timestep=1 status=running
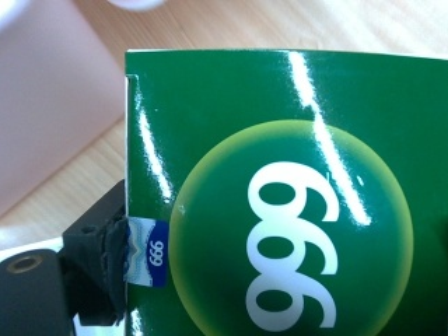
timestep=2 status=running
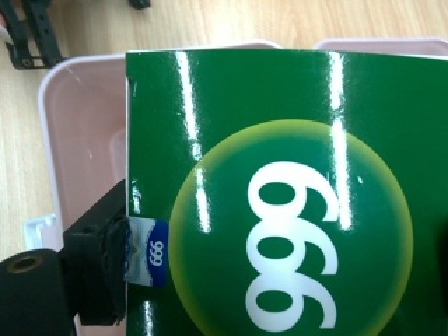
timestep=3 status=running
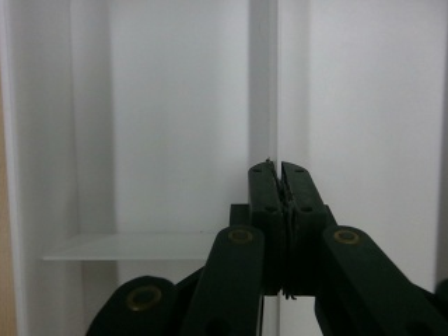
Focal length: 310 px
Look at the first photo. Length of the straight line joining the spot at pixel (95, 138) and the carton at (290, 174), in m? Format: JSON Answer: {"value_m": 0.185}
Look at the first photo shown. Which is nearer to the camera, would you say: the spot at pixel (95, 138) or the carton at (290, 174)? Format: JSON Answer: {"value": "carton at (290, 174)"}
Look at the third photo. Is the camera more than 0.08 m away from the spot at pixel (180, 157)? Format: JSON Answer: {"value": true}
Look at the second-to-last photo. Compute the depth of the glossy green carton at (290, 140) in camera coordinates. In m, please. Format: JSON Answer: {"value_m": 0.070}
